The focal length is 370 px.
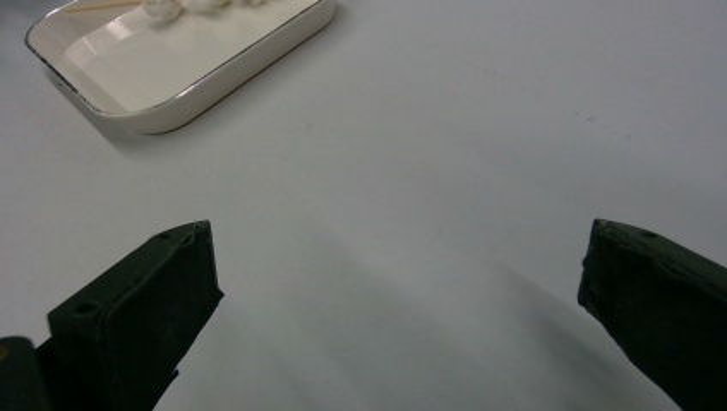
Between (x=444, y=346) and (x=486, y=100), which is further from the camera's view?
(x=486, y=100)

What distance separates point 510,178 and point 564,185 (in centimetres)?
1.9

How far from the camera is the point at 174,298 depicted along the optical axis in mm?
71

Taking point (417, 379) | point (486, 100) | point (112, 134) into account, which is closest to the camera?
point (417, 379)

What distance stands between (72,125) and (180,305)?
17.6 cm

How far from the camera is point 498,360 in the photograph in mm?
104

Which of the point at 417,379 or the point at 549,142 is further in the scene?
the point at 549,142

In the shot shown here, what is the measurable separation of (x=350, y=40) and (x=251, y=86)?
0.06 metres

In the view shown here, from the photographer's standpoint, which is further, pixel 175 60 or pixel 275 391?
pixel 175 60

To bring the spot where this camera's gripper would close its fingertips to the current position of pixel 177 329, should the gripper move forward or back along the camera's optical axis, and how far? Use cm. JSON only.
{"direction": "back", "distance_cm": 4.1}

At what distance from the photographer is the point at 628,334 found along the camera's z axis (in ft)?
0.24

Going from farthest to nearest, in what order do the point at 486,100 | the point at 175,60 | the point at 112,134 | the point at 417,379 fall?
the point at 175,60 → the point at 112,134 → the point at 486,100 → the point at 417,379

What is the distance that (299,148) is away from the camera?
161mm

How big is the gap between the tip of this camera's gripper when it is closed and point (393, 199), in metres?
0.03

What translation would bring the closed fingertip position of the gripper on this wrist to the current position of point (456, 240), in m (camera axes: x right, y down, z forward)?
(0.023, 0.003, 0.014)

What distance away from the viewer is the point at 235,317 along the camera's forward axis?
0.397 feet

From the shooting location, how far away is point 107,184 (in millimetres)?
164

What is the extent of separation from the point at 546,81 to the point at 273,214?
0.435ft

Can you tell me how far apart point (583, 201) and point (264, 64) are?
0.523 feet

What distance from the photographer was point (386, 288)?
0.394 ft

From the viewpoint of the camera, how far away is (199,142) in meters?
0.17

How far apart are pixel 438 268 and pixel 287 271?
0.05m

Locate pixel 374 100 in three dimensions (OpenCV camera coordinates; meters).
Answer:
(0.006, -0.049, 0.173)

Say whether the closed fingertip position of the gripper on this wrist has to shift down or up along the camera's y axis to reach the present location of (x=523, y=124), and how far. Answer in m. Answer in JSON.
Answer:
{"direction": "up", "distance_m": 0.042}

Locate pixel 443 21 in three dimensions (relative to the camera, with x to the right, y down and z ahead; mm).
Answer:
(44, -101, 202)

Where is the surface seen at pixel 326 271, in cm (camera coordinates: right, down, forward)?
(-1.2, 2.2, 12.6)

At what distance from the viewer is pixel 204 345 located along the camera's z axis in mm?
117
